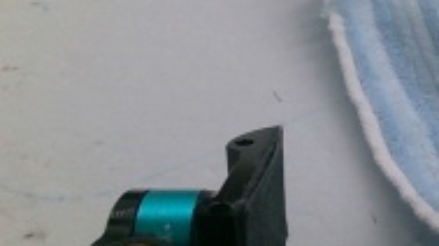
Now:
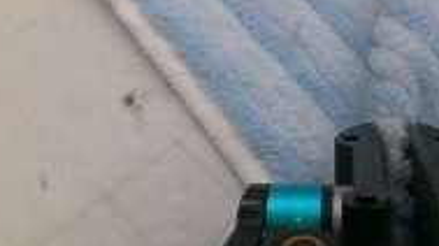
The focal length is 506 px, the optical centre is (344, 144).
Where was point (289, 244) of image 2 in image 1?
on the gripper
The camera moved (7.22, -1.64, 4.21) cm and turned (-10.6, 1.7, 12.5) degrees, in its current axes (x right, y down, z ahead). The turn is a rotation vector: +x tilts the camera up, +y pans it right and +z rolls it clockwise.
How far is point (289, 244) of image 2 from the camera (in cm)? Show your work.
Same point in image 1: it moves with the camera, so can't triangulate
Depth by eye: about 7.0 cm
